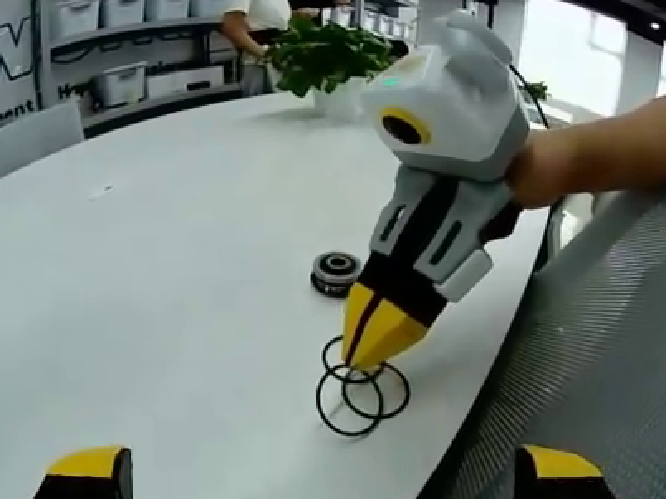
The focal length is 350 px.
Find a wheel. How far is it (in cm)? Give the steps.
Pixel: (340, 271)
Opposite edges: (322, 294), (342, 252)
Span in the image = sqrt((342 - 322)**2 + (294 - 252)**2) = 47 px
Real span ~ 4.1 cm
Depth = focal length * real span / span in the image = 350 * 4.1 / 47 = 30.5 cm
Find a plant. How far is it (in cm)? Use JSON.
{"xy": [330, 55], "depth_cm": 73.9}
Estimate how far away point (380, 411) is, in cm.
20.9
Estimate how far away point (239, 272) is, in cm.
31.2
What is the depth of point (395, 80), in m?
0.145
